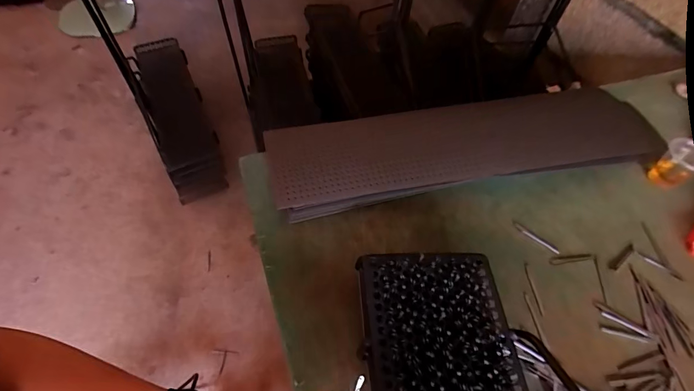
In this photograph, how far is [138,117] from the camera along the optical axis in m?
1.288

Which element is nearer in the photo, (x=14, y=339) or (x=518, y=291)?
(x=14, y=339)

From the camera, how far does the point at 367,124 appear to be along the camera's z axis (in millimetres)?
568

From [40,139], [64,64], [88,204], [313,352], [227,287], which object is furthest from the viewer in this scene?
[64,64]

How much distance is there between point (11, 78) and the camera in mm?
1368

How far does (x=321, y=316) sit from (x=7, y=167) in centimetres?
128.5

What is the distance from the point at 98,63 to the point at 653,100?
1.718 metres

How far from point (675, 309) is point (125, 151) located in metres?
1.404

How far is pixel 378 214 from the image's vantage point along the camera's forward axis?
20.81 inches

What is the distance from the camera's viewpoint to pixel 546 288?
49.4 centimetres

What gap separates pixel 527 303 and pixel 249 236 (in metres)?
0.838

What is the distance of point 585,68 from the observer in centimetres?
120.9

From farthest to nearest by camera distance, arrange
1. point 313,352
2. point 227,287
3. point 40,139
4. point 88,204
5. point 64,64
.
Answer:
point 64,64, point 40,139, point 88,204, point 227,287, point 313,352

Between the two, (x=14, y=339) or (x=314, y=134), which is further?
(x=314, y=134)

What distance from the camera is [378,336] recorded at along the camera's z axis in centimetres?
36.4

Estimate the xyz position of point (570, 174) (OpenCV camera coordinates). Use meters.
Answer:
(0.370, -0.035, 0.618)

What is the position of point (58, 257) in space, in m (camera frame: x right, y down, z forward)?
(-0.808, 0.175, 1.048)

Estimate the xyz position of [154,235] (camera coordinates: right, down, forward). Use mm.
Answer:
(-578, 119, 1123)

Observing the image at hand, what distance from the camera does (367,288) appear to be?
39.7cm

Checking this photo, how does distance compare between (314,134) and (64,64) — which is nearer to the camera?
(314,134)

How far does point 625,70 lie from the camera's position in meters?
1.074

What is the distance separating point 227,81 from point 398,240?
3.801ft

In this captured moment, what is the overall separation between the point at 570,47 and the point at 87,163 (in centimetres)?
161.2
